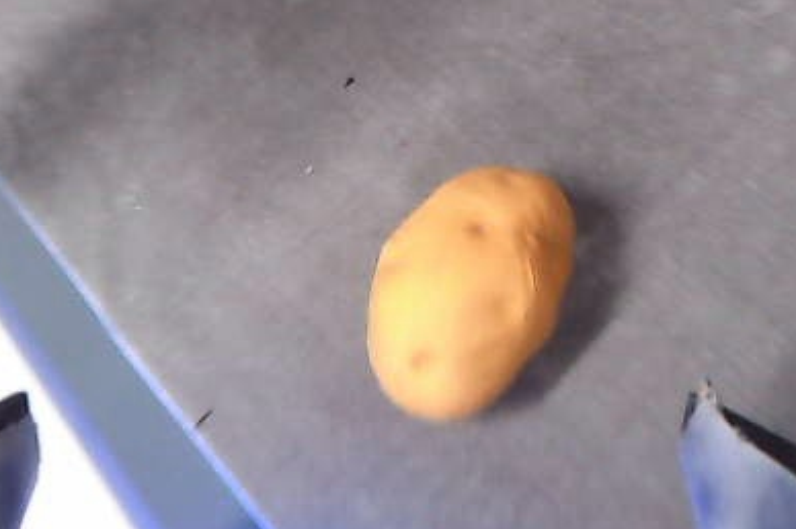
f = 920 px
Question: In this image, is the potato near <472, 273> narrower than 0.03 m? Write 1 for yes and 0 for no.
Answer: 0

Question: longest dimension the potato near <472, 273>
Answer: 0.089 m

Question: Need depth of the potato near <472, 273> from the camera.
Answer: 0.301 m

